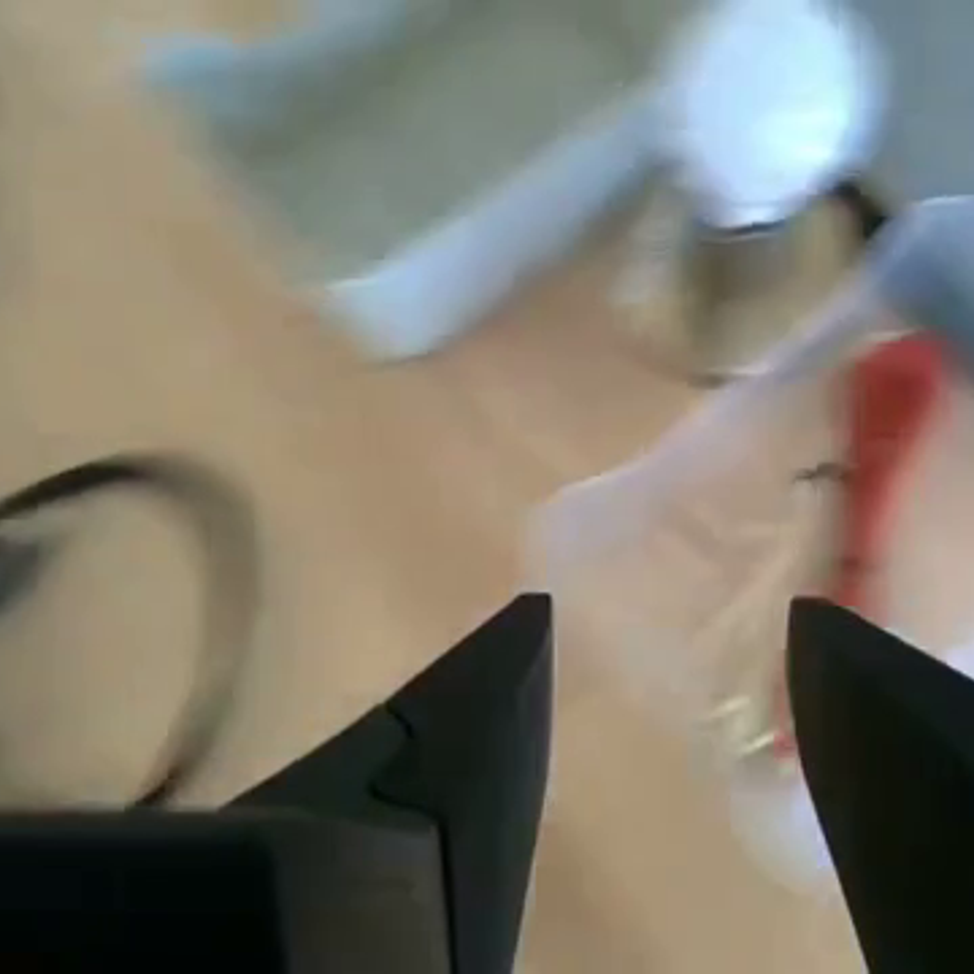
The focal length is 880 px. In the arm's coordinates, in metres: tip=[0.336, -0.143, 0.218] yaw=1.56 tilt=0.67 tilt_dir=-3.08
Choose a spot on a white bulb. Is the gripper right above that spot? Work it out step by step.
White bulb: pixel (777, 79)
Where the gripper would land: (660, 721)
Error right in the image ≈ 0.032 m
Error up in the image ≈ 0.159 m
Image right, in the arm's axes = (cos(yaw), sin(yaw)) = (cos(1.56), sin(1.56)) = (0.011, 1.000)
Image up, in the arm's axes = (-sin(yaw), cos(yaw)) = (-1.000, 0.011)
Move = error right · image right + error up · image up = 0.032 · (0.011, 1.000) + 0.159 · (-1.000, 0.011) = (-0.159, 0.034) m
Target = tip + move = (0.336, -0.143) + (-0.159, 0.034) = (0.177, -0.109) m
Length of the move = √((-0.159)² + 0.034²) = 0.163 m
Lined up (within 0.02 m)? 0.163 ≥ 0.02, so no
